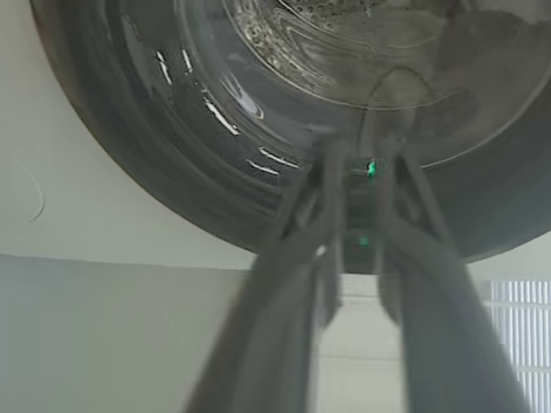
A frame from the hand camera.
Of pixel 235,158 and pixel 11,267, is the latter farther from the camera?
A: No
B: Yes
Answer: B: Yes
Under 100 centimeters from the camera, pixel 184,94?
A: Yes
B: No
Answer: A: Yes
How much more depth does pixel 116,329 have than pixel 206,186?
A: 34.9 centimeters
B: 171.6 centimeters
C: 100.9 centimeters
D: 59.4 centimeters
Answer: D: 59.4 centimeters
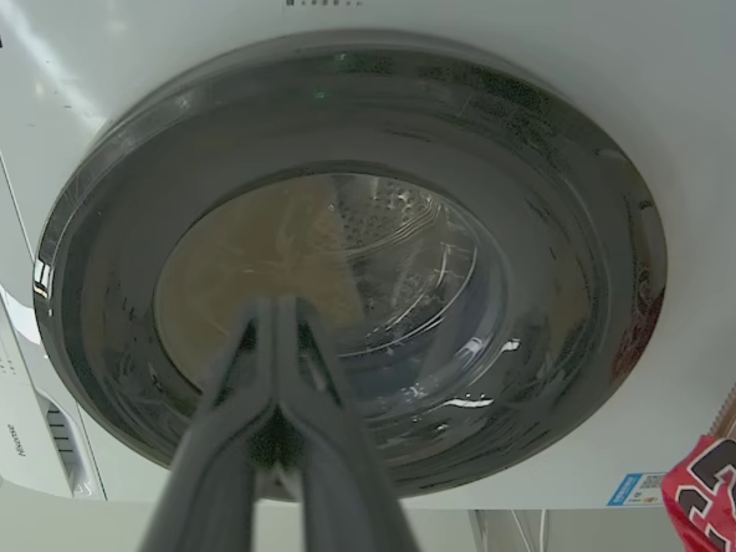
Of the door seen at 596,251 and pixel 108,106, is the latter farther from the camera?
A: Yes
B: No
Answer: B: No
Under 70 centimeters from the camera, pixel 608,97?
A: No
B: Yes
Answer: B: Yes
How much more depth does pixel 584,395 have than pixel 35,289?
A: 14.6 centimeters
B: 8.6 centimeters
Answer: A: 14.6 centimeters
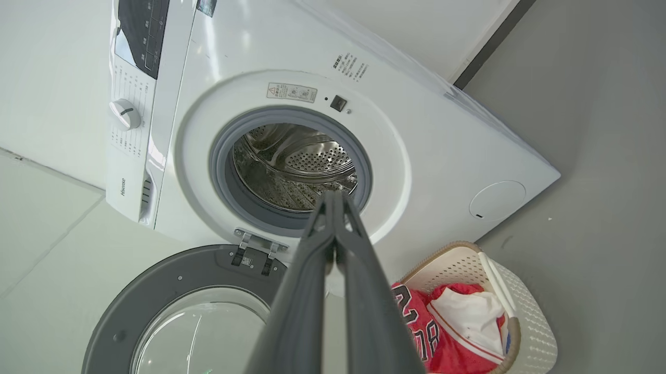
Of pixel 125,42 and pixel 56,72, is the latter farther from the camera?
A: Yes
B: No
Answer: A: Yes
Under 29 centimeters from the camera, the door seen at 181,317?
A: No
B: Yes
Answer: A: No
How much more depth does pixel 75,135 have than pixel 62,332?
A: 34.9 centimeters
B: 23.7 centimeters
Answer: B: 23.7 centimeters
